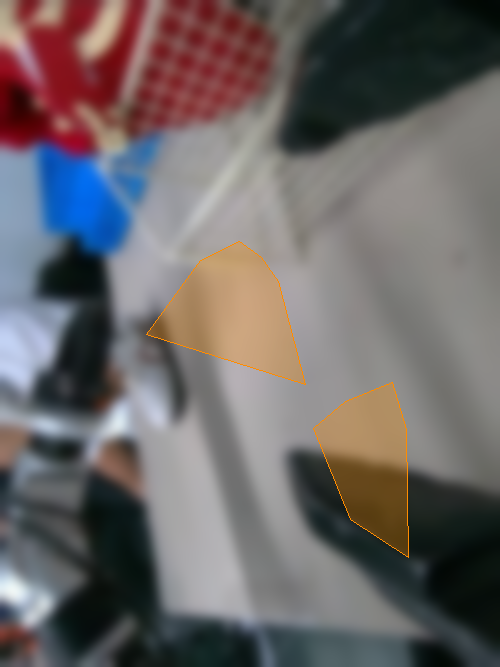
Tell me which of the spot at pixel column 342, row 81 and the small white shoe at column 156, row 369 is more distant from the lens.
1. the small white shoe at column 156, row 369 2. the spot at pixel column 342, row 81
1. the small white shoe at column 156, row 369
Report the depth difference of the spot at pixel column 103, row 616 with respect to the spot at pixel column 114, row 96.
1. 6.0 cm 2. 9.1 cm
2. 9.1 cm
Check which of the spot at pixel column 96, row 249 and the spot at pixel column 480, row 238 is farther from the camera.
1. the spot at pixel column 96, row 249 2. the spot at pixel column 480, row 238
1. the spot at pixel column 96, row 249
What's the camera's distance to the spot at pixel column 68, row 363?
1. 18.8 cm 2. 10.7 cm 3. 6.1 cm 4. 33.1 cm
4. 33.1 cm
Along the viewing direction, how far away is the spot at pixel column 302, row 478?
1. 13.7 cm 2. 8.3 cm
2. 8.3 cm
